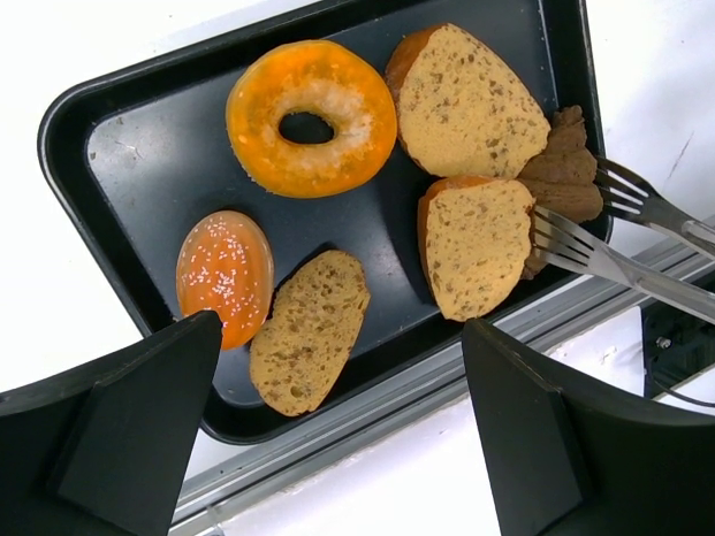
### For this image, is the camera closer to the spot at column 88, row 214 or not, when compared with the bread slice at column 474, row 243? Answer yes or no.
Yes.

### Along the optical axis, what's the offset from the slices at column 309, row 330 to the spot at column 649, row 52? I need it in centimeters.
Roughly 6 centimetres.

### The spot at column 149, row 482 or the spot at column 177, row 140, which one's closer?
The spot at column 149, row 482.

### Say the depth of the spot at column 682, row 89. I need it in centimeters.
Roughly 37 centimetres.

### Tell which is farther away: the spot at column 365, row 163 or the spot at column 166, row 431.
The spot at column 365, row 163.

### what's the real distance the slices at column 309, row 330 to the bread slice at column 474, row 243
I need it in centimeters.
Roughly 12 centimetres.

